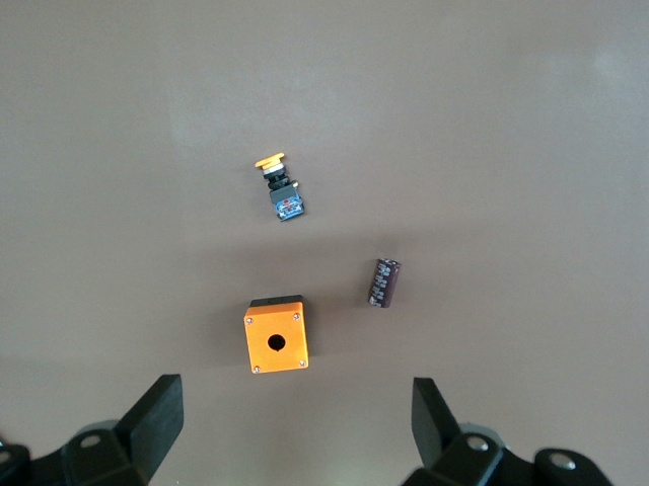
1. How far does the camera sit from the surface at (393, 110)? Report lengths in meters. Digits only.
0.493
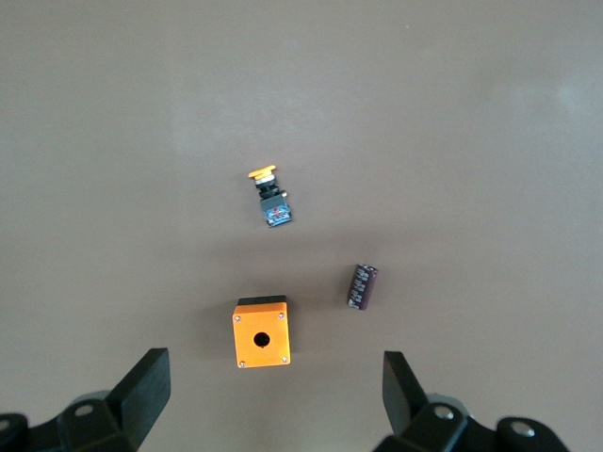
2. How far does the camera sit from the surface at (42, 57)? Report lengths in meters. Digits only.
0.472
